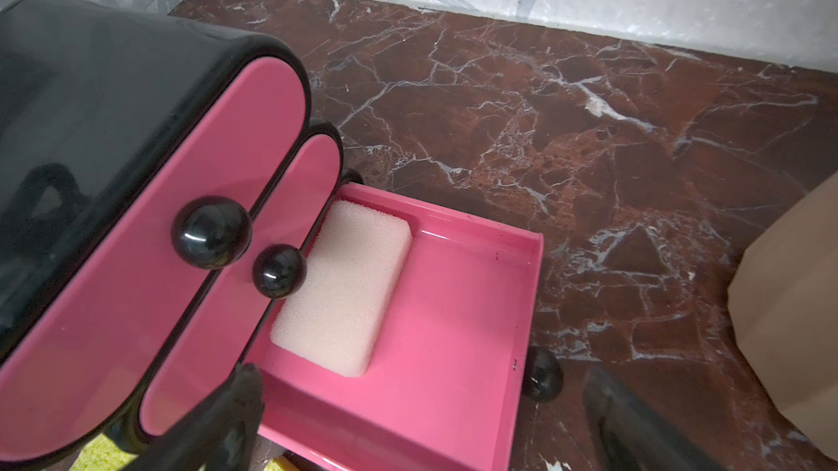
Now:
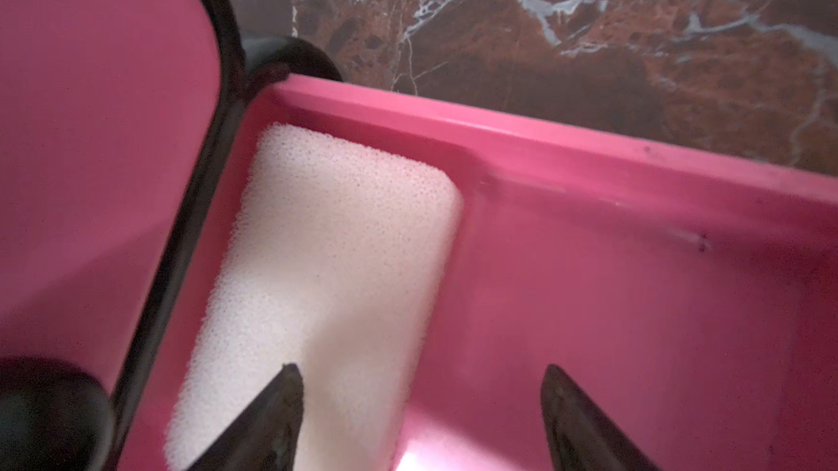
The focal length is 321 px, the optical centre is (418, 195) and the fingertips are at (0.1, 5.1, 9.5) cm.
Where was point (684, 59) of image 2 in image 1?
[496, 194]
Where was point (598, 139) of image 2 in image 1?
[456, 212]
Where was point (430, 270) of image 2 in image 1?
[396, 261]
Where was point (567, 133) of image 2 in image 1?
[447, 210]
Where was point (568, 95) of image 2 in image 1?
[456, 203]
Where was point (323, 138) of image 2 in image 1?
[360, 206]
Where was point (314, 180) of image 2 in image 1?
[355, 221]
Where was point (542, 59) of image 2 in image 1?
[447, 188]
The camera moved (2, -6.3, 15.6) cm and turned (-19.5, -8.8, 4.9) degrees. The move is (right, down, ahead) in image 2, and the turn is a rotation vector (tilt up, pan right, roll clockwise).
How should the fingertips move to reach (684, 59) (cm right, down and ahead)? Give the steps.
Match in image 1: (496, 194)
Lens distortion: small
Corrected for the turn = (496, 194) rotated by (19.5, 8.8, -4.9) degrees = (553, 67)
Disparity in x = 553 − 684 = -131 px
Pixels from centre = 553 − 418 = 135 px
Depth = (focal length × move right − pixels from centre × move ahead) ÷ disparity = (321 × 2 − 135 × 15.6) ÷ (-131) = (642 − 2106) ÷ (-131) = -1464 ÷ (-131) = 11.2 cm
Right of the camera ≈ 9.3 cm
Down from the camera ≈ -4.4 cm
From the fingertips = (right, down, depth) − fingertips = (9.3, -4.4, 11.2) − (0.1, 5.1, 9.5) = (9.2, -9.5, 1.7) cm
If I closed now, would that point be between the fingertips? no
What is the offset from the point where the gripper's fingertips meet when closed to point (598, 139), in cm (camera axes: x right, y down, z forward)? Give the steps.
Match in image 1: (456, 212)
Lens distortion: small
Corrected for the turn = (456, 212) rotated by (19.5, 8.8, -4.9) degrees = (507, 93)
Disparity in x = 507 − 598 = -91 px
Pixels from centre = 507 − 418 = 89 px
Depth = (focal length × move right − pixels from centre × move ahead) ÷ disparity = (321 × 2 − 89 × 15.6) ÷ (-91) = (642 − 1388.4) ÷ (-91) = -746.4 ÷ (-91) = 8.2 cm
Right of the camera = (x − centre x) × depth ÷ focal length = (598 − 418) × 8.2 ÷ 321 = 4.6 cm
Down from the camera = (y − centre y) × depth ÷ focal length = (139 − 195) × 8.2 ÷ 321 = -1.4 cm
From the fingertips = (right, down, depth) − fingertips = (4.6, -1.4, 8.2) − (0.1, 5.1, 9.5) = (4.5, -6.5, -1.3) cm
If I closed now, would that point be between the fingertips? no
